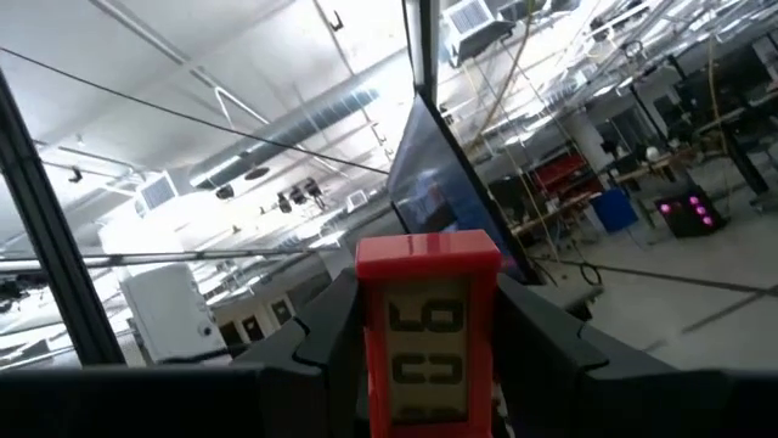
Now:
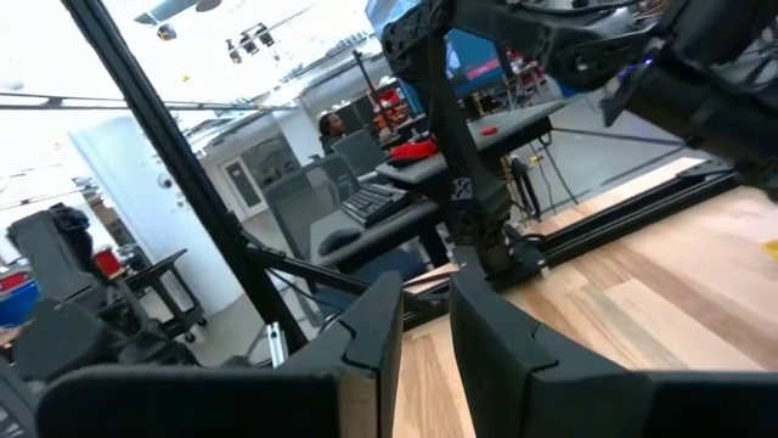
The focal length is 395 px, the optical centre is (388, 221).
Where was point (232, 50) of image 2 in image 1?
[283, 202]
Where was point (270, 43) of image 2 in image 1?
[317, 194]
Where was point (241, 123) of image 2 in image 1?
[288, 263]
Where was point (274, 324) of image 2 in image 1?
out of view
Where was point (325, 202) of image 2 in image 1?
hidden
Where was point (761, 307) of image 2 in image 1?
out of view
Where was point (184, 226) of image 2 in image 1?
hidden
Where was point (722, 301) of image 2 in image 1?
out of view
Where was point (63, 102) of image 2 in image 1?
[124, 259]
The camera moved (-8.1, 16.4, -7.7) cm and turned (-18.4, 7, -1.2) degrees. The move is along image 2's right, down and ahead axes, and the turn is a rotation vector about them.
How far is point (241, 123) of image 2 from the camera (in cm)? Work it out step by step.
In image 1: (288, 263)
Lens distortion: small
With the camera's turn undone = (288, 263) rotated by (18.4, -7, 1.2) degrees = (232, 131)
Shift in x = 232 - 241 = -9 px, too small to triangulate
Depth by eye ≈ 450.6 cm
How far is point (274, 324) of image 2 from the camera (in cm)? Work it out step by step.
In image 1: out of view, so can't triangulate
Depth by eye ≈ 64.1 cm
